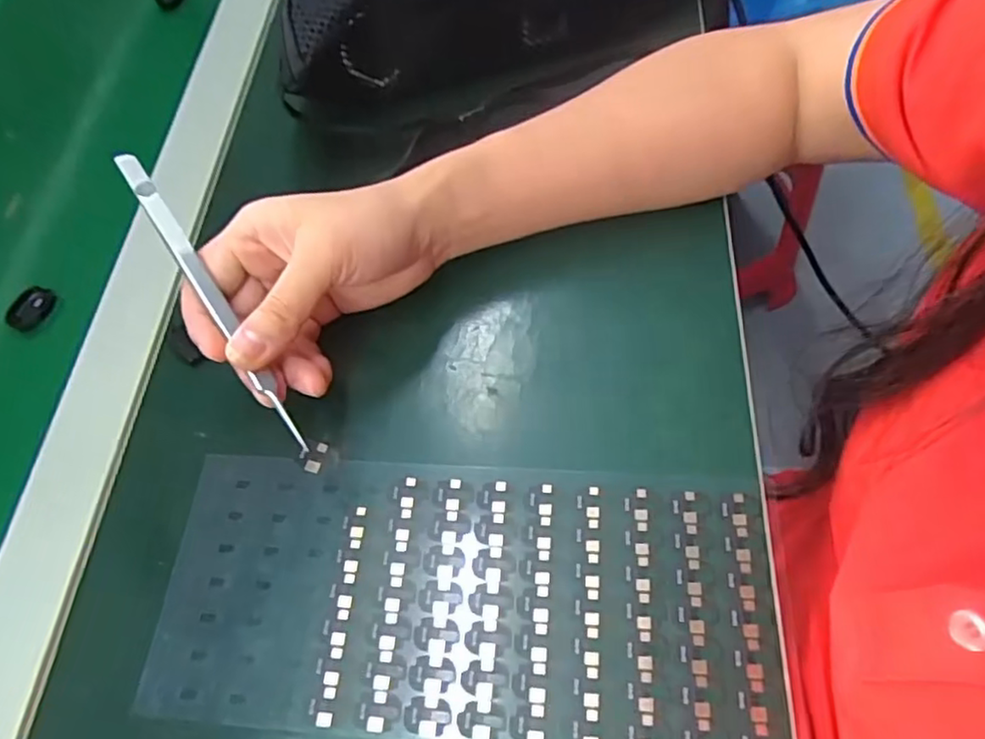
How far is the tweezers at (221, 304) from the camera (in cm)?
29.1
